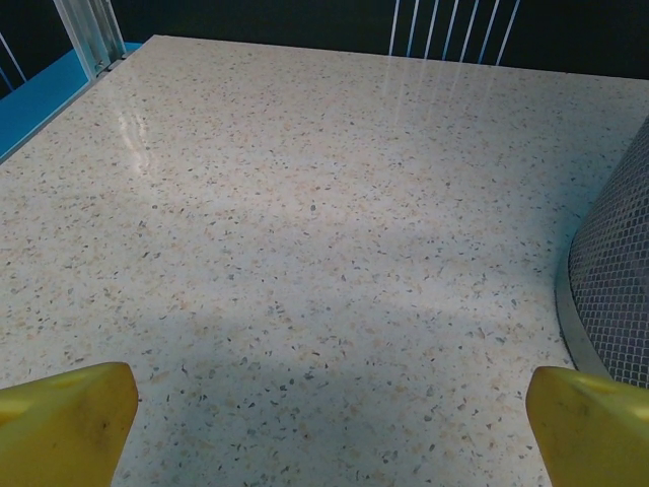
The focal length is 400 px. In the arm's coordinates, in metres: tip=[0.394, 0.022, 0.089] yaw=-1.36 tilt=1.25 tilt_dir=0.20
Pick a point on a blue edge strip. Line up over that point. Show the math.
Blue edge strip: pixel (27, 106)
Spot straight below the gripper: (320, 476)
Gap right in the picture ≈ -0.269 m
Gap up in the picture ≈ 0.288 m
Picture right, in the arm's axes = (cos(yaw), sin(yaw)) = (cos(-1.36), sin(-1.36)) = (0.209, -0.978)
Picture up, in the arm's axes = (-sin(yaw), cos(yaw)) = (0.978, 0.209)
Move = gap right × picture right + gap up × picture up = -0.269 × (0.209, -0.978) + 0.288 × (0.978, 0.209) = (0.225, 0.323) m
Target = tip + move = (0.394, 0.022) + (0.225, 0.323) = (0.619, 0.345) m
Distance to move = √(0.225² + 0.323²) = 0.394 m
Already lined up (within 0.02 m)? 0.394 ≥ 0.02, so no
